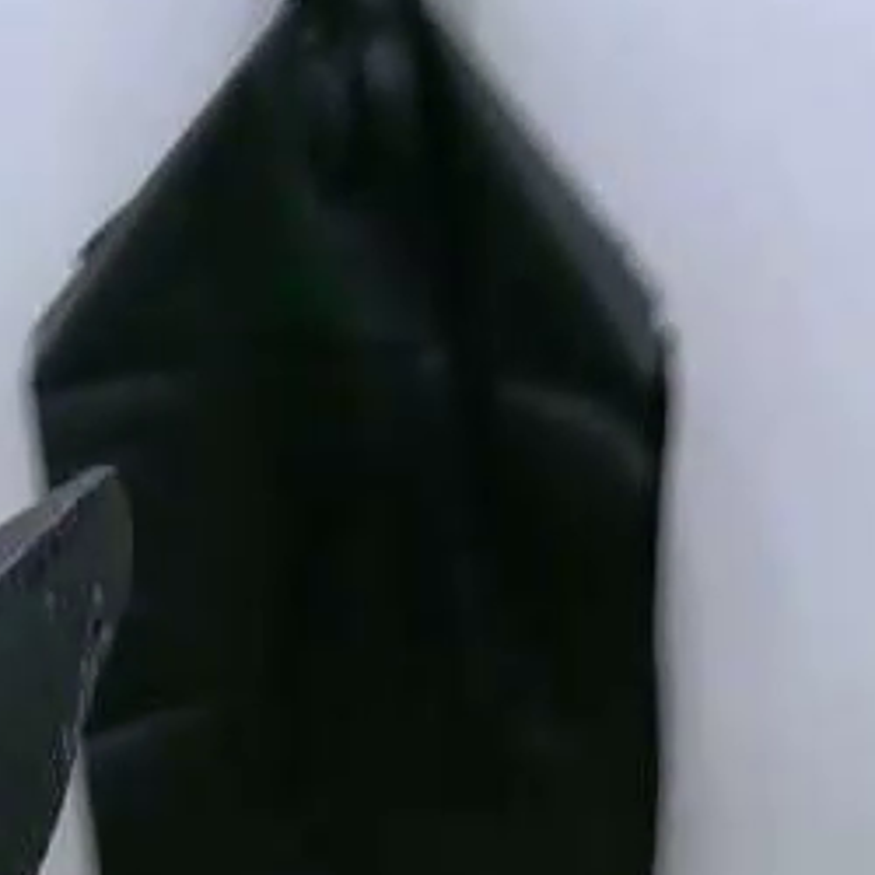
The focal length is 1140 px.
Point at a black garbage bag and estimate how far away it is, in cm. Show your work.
Position in the image: (362, 355)
Edge pixels: (36, 402), (665, 416)
Apparent size = sqrt((665 - 36)^2 + (416 - 402)^2) = 629 px
Real size ≈ 26.9 cm
Distance = focal length * real size / apparent size = 1140 * 26.9 / 629 = 48.8 cm
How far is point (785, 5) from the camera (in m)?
0.48
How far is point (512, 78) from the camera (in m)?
0.50
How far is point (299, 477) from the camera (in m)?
0.52
